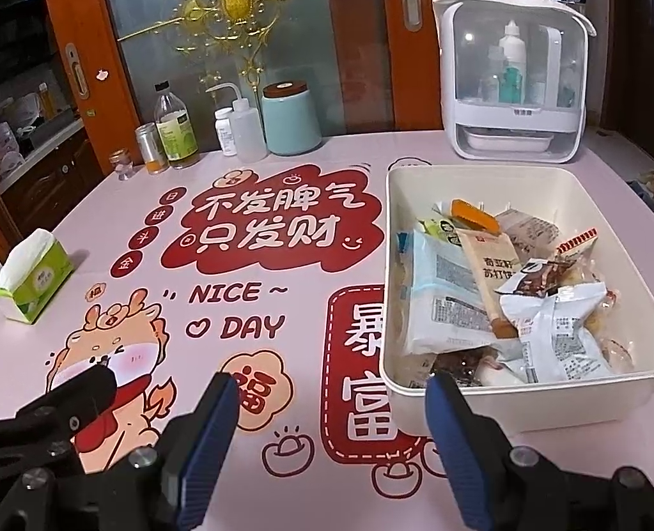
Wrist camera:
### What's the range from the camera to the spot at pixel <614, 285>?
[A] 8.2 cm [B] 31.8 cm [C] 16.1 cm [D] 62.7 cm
B

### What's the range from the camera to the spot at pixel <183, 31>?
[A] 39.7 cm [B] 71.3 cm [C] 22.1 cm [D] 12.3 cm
B

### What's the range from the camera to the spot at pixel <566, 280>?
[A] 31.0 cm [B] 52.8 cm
A

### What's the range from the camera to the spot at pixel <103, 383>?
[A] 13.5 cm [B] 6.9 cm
A

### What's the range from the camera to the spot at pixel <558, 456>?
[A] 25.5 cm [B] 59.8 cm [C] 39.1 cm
A

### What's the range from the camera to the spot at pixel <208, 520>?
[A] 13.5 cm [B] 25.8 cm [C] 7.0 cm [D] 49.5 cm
B

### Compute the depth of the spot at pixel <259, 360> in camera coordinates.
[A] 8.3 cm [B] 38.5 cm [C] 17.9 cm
B

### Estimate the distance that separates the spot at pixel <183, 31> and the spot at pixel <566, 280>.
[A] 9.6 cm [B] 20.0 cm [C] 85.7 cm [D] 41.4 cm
C

